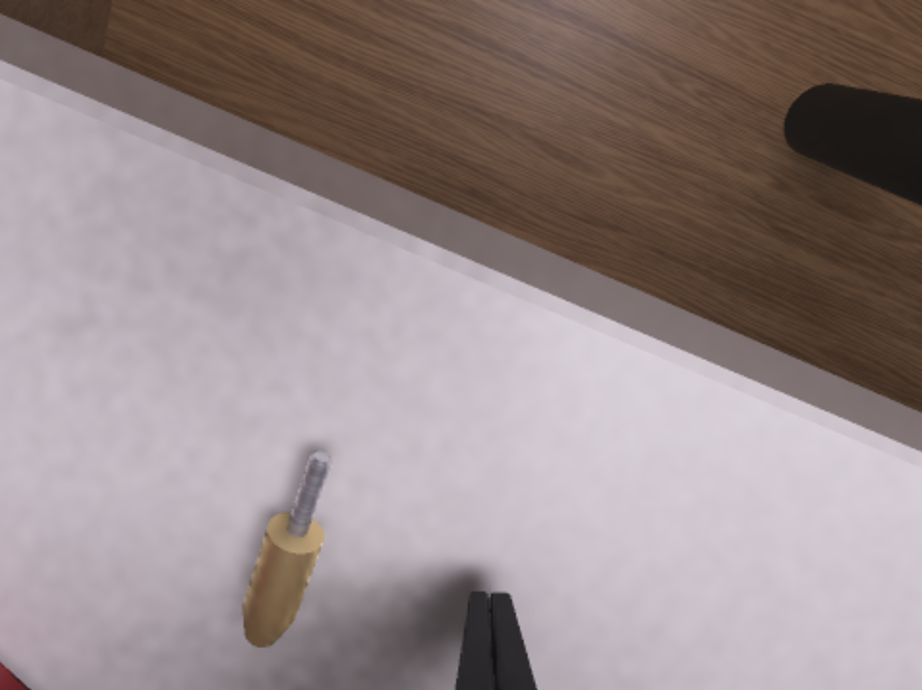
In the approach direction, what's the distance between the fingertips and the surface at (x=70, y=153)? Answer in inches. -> Close to 0.5 inches.
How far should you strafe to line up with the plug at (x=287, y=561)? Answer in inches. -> 1.4 inches to the left.
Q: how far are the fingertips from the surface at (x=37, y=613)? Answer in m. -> I estimate 0.098 meters.
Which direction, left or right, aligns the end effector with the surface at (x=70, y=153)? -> The answer is left.
